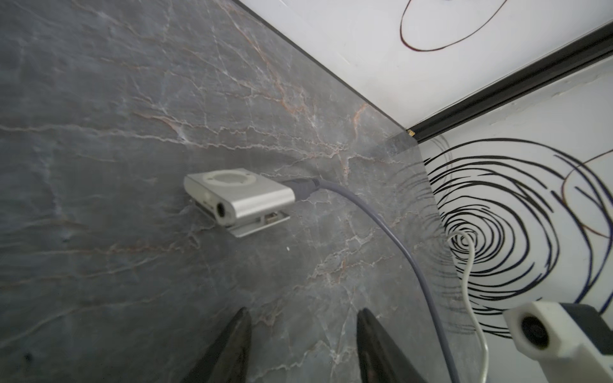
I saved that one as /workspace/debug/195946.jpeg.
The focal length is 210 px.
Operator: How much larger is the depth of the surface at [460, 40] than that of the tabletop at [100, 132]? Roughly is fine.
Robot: 8 inches.
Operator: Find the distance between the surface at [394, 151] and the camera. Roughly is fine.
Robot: 12 inches.
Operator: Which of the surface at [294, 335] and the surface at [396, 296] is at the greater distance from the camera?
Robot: The surface at [396, 296].
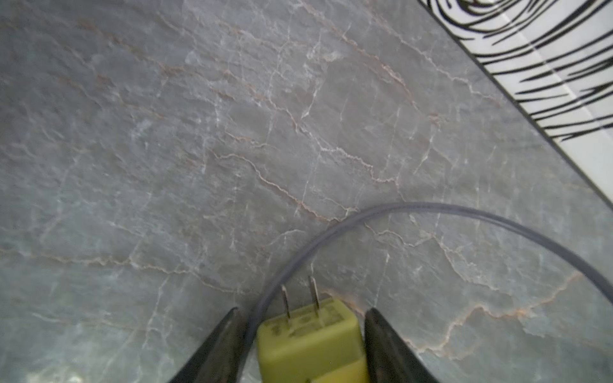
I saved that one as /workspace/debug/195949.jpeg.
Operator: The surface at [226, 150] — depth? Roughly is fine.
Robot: 4 inches.
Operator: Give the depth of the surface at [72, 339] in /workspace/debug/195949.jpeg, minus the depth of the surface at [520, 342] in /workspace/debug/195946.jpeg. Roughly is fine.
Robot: -3 inches.
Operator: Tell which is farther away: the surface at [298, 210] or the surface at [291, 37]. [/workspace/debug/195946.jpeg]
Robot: The surface at [291, 37].
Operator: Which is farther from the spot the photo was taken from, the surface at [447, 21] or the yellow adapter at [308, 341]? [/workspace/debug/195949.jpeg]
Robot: The surface at [447, 21].
